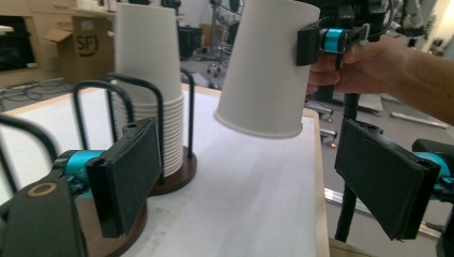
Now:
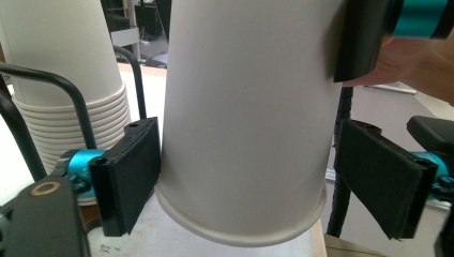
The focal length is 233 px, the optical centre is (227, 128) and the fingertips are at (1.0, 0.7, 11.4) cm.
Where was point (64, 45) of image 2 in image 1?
[154, 63]
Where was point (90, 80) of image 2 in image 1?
[166, 87]
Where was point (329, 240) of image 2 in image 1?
[335, 242]
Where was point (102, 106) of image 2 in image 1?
[171, 106]
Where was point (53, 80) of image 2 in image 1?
[146, 85]
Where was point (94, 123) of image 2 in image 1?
[164, 117]
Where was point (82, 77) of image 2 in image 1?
[162, 85]
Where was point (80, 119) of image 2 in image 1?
[159, 114]
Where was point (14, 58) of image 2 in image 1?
[122, 70]
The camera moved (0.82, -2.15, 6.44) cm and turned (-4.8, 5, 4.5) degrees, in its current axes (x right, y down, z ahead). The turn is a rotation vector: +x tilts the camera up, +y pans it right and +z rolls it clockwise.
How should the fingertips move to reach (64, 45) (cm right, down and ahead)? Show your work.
Match in image 1: (154, 63)
Lens distortion: small
Without the rotation = (154, 63) rotated by (4.8, -5, -4.5) degrees = (123, 46)
Parallax in x = 123 - 64 = 59 px
Pixels from centre = 123 - 227 = -104 px
Depth = (focal length * move right - pixels from centre * move ahead) / parallax = (233 * 0.82 - (-104) * 6.44) / 59 = (191.06 - (-669.76)) / 59 = 860.82 / 59 = 14.6 cm
Right of the camera = (x - centre x) * depth / focal length = (64 - 227) * 14.6 / 233 = -10.2 cm
Down from the camera = (y - centre y) * depth / focal length = (45 - 128) * 14.6 / 233 = -5.2 cm
From the fingertips = (right, down, depth) - fingertips = (-10.2, -5.2, 14.6) - (1.0, 0.7, 11.4) = (-11.2, -5.9, 3.2) cm
Would closing now pinch that exact spot? no
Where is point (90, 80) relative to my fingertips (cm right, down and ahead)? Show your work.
Match in image 1: (166, 87)
Lens distortion: small
Without the rotation = (166, 87) rotated by (4.8, -5, -4.5) degrees = (138, 71)
Parallax in x = 138 - 90 = 48 px
Pixels from centre = 138 - 227 = -89 px
Depth = (focal length * move right - pixels from centre * move ahead) / parallax = (233 * 0.82 - (-89) * 6.44) / 48 = (191.06 - (-573.16)) / 48 = 764.22 / 48 = 15.9 cm
Right of the camera = (x - centre x) * depth / focal length = (90 - 227) * 15.9 / 233 = -9.3 cm
Down from the camera = (y - centre y) * depth / focal length = (80 - 128) * 15.9 / 233 = -3.3 cm
From the fingertips = (right, down, depth) - fingertips = (-9.3, -3.3, 15.9) - (1.0, 0.7, 11.4) = (-10.3, -4.0, 4.5) cm
Would closing now pinch that exact spot? no
